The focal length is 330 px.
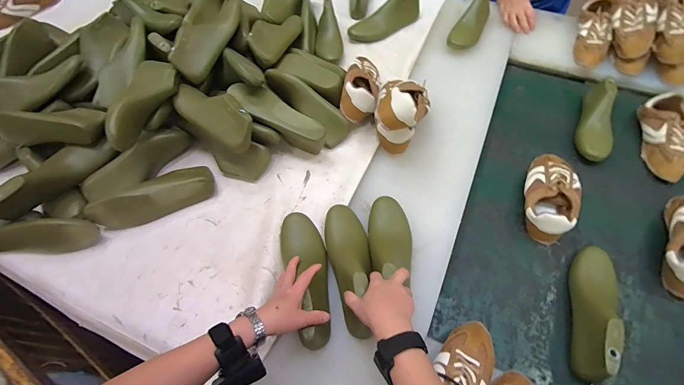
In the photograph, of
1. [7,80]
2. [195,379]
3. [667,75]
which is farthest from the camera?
[667,75]

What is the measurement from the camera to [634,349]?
1.984 ft

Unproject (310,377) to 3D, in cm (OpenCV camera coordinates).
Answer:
(-5.3, 30.7, 55.4)

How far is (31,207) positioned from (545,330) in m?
1.039

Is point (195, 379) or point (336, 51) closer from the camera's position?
point (195, 379)

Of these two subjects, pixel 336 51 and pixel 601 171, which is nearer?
pixel 601 171

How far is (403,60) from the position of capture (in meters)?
0.955

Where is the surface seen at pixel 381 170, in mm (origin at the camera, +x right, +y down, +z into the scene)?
(90, -51, 760)

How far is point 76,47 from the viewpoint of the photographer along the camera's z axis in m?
0.800

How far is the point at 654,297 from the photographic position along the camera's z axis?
64.6 centimetres

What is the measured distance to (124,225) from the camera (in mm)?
709

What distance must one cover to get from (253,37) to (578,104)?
2.942 ft

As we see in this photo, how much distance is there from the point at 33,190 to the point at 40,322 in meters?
0.376

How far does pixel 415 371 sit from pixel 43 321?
0.940 meters

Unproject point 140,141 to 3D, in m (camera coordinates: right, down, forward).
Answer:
(-0.445, -0.112, 0.733)

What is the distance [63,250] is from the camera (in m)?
0.671

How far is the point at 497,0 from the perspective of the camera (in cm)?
108.4

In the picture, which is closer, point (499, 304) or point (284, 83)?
point (499, 304)

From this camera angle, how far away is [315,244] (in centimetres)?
64.1

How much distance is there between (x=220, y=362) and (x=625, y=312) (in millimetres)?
725

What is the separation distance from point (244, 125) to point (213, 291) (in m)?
0.333

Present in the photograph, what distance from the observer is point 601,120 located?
0.825 meters

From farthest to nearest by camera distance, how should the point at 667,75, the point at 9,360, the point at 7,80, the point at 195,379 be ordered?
the point at 667,75, the point at 7,80, the point at 9,360, the point at 195,379
